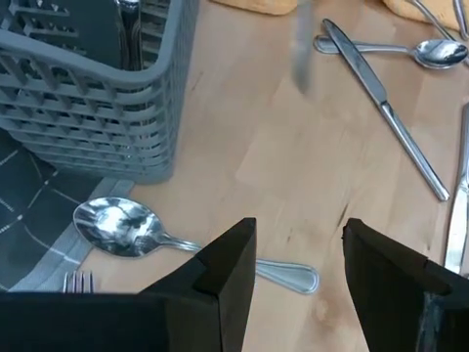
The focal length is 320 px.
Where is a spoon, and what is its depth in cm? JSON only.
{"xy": [117, 224], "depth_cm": 21.3}
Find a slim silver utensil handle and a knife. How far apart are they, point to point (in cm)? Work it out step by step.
Slim silver utensil handle: pixel (405, 137), depth ≈ 31.6 cm
Knife: pixel (357, 62), depth ≈ 33.1 cm
Difference in the image plane ≈ 9.2 cm
Depth difference = 33.1 − 31.6 = 1.5 cm
Total distance = √(difference in the image plane² + depth difference²) = √(9.2² + 1.5²) = 9.3 cm
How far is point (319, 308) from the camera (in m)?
0.244
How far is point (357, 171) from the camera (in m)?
0.293
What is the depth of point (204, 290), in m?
0.061
